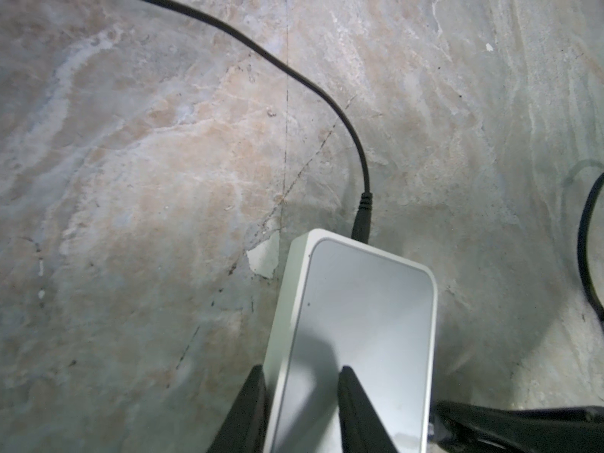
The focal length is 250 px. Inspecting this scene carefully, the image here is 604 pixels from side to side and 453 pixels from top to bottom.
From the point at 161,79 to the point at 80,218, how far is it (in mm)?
65

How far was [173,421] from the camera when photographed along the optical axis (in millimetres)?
93

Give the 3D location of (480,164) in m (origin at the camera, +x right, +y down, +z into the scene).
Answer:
(0.127, -0.041, 0.184)

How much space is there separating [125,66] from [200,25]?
4.1cm

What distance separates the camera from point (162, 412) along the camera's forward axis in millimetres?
93

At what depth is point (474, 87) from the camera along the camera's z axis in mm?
197

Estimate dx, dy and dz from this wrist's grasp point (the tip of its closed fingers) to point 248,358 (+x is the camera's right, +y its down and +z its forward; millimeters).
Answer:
(-21, -1, 14)

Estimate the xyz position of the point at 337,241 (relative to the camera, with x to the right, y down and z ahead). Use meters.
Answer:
(0.014, 0.006, 0.104)

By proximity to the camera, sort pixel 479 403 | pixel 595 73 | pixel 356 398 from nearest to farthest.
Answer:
pixel 356 398
pixel 479 403
pixel 595 73

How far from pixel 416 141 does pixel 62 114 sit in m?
0.18

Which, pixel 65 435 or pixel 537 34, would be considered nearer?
pixel 65 435

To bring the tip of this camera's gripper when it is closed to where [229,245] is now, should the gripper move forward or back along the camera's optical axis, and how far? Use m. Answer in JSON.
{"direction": "forward", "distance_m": 0.019}

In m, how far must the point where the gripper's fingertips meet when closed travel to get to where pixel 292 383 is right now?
0.007

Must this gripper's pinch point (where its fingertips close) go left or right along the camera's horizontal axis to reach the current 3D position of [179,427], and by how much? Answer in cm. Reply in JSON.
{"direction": "left", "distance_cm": 4.5}

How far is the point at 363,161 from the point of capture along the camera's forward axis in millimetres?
146

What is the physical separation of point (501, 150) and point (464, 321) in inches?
5.01

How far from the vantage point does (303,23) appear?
0.488ft

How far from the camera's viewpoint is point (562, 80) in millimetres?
248

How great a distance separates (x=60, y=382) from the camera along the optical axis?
8.4 cm

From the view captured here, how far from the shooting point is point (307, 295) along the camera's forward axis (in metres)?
0.10

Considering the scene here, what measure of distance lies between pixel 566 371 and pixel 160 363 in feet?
0.85

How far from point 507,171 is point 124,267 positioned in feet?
0.82

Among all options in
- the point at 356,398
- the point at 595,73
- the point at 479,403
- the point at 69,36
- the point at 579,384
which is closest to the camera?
the point at 356,398

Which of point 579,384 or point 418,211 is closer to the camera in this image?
point 418,211

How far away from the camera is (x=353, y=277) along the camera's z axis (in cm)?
10.3

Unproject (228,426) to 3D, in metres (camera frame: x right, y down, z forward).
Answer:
(-0.019, 0.048, 0.064)

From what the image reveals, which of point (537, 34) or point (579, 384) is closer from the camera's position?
point (579, 384)
